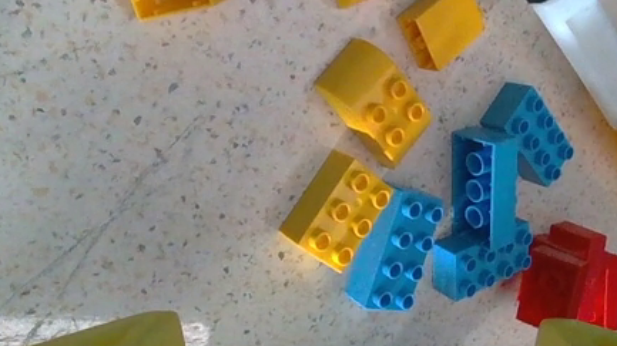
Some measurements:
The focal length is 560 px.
Would you disagree or agree that, from the camera's view, the studded blue brick located at (519,114) is not on the gripper's right?
A) disagree B) agree

A) disagree

If the yellow brick located at (345,198) is struck on the side facing away from the studded blue brick located at (519,114), which way does it get knocked from the camera's view, right or left?
A) right B) left

A) right

If a level laser beam moves downward across the image from its top, which of the yellow brick located at (345,198) or the studded blue brick located at (519,114) does it cross first?
A) the studded blue brick B) the yellow brick

A) the studded blue brick

